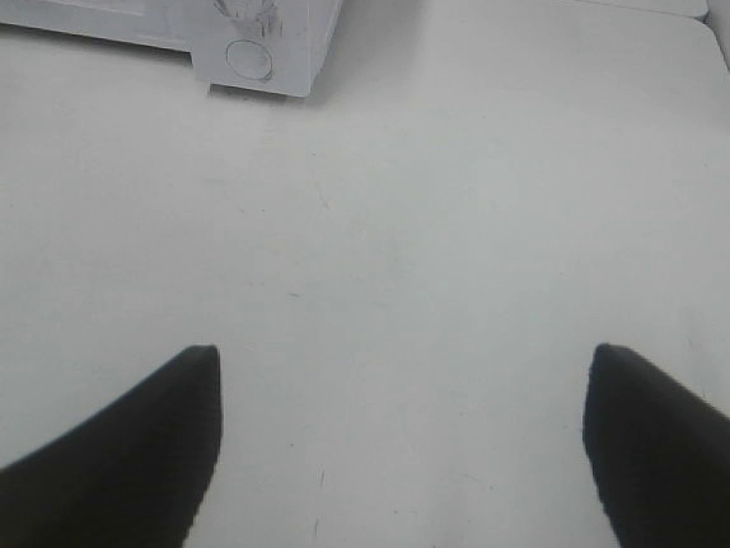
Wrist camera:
Query: Is the round button at pixel (249, 60) positioned less than 70 centimeters from the arm's fingertips?
Result: Yes.
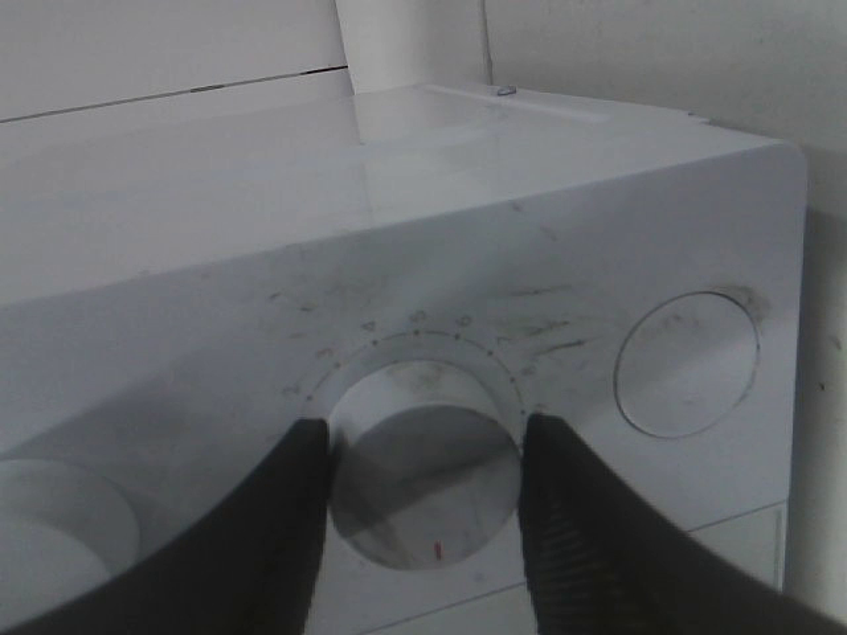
Query: Is the round button at pixel (686, 363) positioned less than 4 centimeters from the arm's fingertips?
Result: No.
